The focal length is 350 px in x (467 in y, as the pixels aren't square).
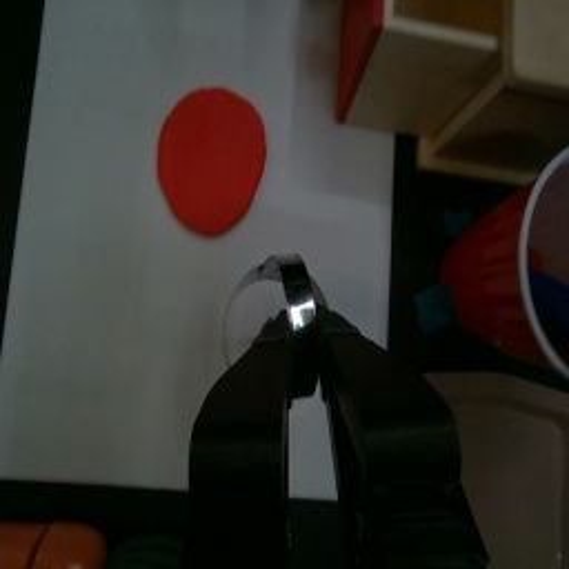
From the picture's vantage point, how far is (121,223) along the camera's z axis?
24.3 centimetres

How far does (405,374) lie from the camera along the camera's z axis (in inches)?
3.40

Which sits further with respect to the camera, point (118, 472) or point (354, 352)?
point (118, 472)

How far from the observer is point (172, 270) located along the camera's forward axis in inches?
9.58

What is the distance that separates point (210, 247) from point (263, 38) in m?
0.13

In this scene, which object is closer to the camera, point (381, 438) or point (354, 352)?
point (381, 438)

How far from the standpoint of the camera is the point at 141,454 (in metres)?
0.23

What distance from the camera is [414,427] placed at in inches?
2.81

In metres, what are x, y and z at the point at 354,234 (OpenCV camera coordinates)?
(0.054, -0.028, 0.259)

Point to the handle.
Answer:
[290,296]

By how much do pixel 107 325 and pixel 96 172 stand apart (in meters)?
0.08

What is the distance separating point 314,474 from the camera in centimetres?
24.3

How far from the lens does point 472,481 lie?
24.7 cm

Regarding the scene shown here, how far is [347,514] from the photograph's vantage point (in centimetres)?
10.2

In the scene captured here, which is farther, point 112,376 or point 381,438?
point 112,376

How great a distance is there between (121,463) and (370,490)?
0.683 ft

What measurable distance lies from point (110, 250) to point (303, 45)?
18.5 cm

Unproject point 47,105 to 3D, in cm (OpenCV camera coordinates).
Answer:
(-16.7, -9.6, 24.5)
